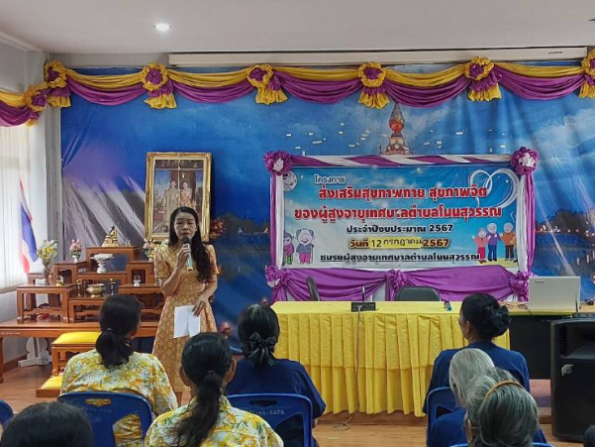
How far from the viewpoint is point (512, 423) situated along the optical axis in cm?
163

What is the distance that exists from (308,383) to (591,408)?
2.24 metres

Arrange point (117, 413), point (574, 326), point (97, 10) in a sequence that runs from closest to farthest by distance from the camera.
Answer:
point (117, 413)
point (574, 326)
point (97, 10)

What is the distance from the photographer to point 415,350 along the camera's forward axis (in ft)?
16.3

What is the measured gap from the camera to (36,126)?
762 cm

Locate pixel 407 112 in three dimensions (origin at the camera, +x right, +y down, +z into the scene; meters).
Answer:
(1.13, -1.13, 7.25)

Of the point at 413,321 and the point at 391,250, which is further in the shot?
the point at 391,250

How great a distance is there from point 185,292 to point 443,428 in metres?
2.80

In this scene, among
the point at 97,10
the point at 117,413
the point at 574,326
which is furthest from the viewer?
the point at 97,10

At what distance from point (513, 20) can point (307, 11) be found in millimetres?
1754

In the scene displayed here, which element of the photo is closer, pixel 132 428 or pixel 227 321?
pixel 132 428

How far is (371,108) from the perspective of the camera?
23.8 feet

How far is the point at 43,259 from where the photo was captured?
6.97m

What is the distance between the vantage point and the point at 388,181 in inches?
285

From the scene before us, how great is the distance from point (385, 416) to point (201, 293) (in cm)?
165

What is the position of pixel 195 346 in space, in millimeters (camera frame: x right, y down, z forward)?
(-325, 398, 2335)

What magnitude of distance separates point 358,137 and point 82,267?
2.98 meters

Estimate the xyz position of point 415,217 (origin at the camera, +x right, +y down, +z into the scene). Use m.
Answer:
(1.21, -0.06, 7.20)

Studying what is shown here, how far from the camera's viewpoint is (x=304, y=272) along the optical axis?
23.8ft

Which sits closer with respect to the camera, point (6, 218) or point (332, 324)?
point (332, 324)

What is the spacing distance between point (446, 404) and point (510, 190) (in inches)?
171

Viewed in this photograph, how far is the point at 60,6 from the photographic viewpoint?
19.0 ft

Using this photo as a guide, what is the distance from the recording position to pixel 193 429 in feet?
6.97
